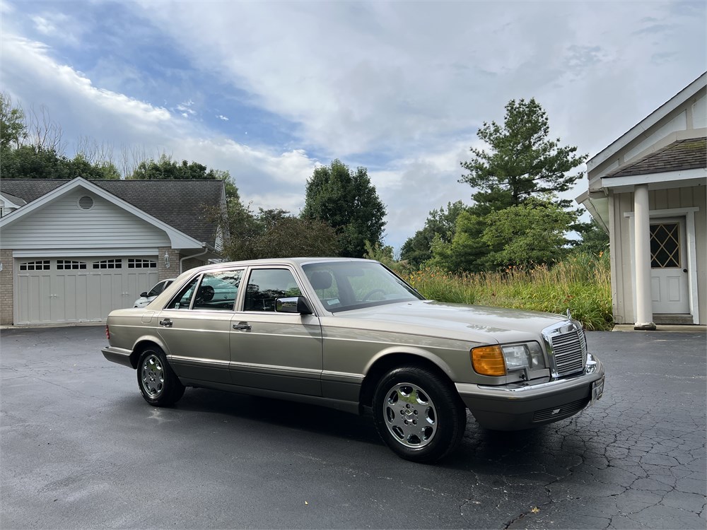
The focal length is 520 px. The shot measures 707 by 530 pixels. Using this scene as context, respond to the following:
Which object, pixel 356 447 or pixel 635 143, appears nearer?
pixel 356 447

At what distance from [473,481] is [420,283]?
11.9 metres

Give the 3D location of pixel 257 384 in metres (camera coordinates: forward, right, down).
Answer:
(5.00, -0.92, 1.15)

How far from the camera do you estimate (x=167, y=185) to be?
2623cm

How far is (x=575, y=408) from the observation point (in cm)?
386

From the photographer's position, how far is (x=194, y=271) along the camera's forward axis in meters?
6.10

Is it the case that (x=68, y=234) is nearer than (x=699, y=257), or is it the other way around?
(x=699, y=257)

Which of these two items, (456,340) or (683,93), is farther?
(683,93)

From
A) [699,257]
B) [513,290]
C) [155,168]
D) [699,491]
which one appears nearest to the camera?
[699,491]

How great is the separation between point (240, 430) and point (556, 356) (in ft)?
9.78

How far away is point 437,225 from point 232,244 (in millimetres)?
46287

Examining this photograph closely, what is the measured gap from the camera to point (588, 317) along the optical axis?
11633mm

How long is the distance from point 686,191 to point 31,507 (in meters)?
12.7

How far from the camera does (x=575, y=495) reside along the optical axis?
336 cm

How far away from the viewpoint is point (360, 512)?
3.22 meters

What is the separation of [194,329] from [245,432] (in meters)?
1.27

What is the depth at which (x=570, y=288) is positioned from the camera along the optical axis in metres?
13.2

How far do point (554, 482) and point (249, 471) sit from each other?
2.19 meters

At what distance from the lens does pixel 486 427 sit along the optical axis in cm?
369

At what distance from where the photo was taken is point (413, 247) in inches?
2488

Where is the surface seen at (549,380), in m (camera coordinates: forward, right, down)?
(3.80, 1.43, 0.84)

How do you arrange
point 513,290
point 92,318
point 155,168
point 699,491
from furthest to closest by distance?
point 155,168 > point 92,318 > point 513,290 > point 699,491

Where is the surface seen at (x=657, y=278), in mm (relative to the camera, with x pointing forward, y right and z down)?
(11672, 6799, 309)
